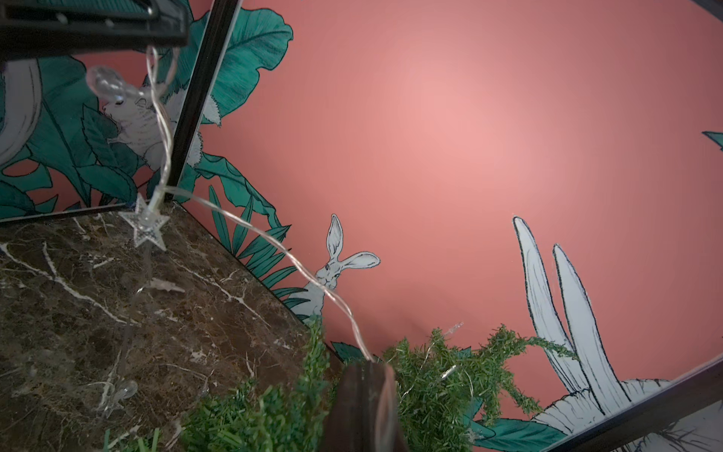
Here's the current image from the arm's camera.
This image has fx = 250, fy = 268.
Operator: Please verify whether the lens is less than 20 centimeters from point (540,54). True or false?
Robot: false
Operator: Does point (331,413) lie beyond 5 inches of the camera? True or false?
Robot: false
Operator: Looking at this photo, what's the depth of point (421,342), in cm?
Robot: ~65.8 centimeters
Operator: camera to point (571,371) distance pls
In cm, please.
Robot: ~56.0 centimeters
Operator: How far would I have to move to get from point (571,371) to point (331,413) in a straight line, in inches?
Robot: ~28.7 inches
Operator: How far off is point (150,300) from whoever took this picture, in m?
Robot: ~0.519 meters
